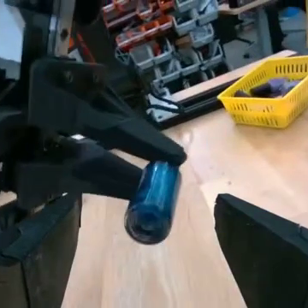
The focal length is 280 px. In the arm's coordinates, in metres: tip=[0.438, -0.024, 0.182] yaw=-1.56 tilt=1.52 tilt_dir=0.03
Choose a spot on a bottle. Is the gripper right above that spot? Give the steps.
Bottle: at (150, 200)
Where the gripper would land: (145, 201)
Gap right in the image: about 0.003 m
Gap up in the image: about -0.005 m
Image right, in the arm's axes = (cos(yaw), sin(yaw)) = (cos(-1.56), sin(-1.56)) = (0.011, -1.000)
Image up, in the arm's axes = (-sin(yaw), cos(yaw)) = (1.000, 0.011)
Move = gap right * image right + gap up * image up = 0.003 * (0.011, -1.000) + (-0.005) * (1.000, 0.011) = (-0.005, -0.003) m
New position = tip + move = (0.438, -0.024) + (-0.005, -0.003) = (0.433, -0.027) m
Length of the move = sqrt((-0.005)^2 + (-0.003)^2) = 0.006 m
Lined up (within 0.02 m)? 0.006 < 0.02, so yes
